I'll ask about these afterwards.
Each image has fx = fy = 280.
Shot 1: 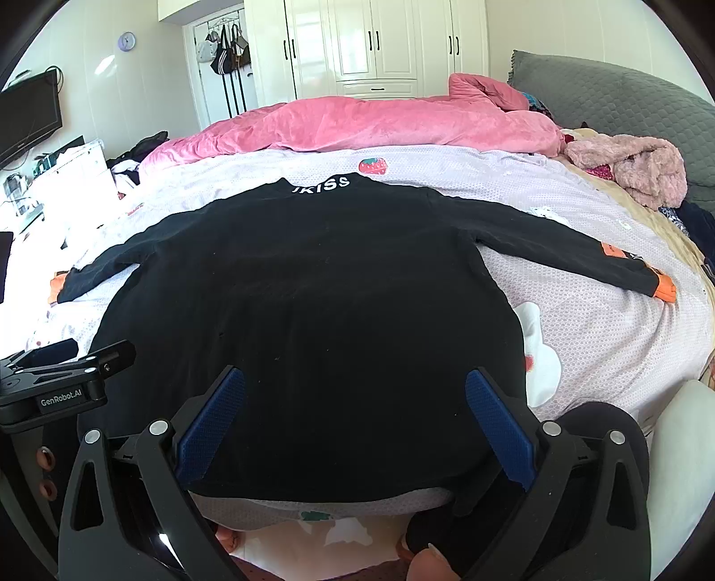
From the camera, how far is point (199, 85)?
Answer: Roughly 88.2 inches.
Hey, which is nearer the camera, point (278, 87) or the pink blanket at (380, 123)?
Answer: The pink blanket at (380, 123).
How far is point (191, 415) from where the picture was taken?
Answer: Roughly 2.8 inches.
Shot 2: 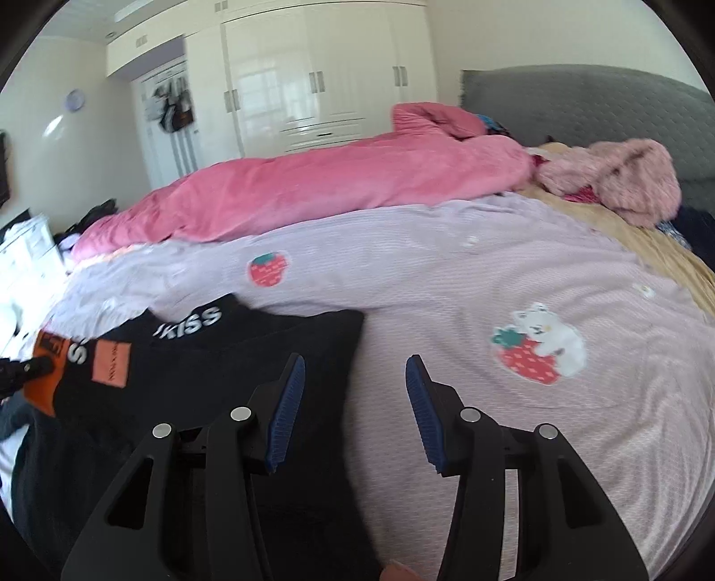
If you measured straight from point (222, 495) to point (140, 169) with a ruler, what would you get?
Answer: Roughly 145.7 inches.
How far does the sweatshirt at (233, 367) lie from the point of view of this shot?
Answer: Roughly 8.2 inches.
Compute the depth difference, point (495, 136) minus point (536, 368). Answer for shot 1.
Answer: Roughly 15.0 inches.
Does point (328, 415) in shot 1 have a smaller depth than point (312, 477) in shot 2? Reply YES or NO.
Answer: NO.
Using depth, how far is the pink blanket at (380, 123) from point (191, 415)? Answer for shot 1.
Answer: Roughly 25.2 inches.
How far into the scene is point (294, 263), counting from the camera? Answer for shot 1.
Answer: Roughly 10.8 inches.
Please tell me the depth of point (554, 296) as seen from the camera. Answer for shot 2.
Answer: Roughly 9.3 inches.
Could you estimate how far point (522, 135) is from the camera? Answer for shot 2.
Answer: Roughly 43.1 inches.
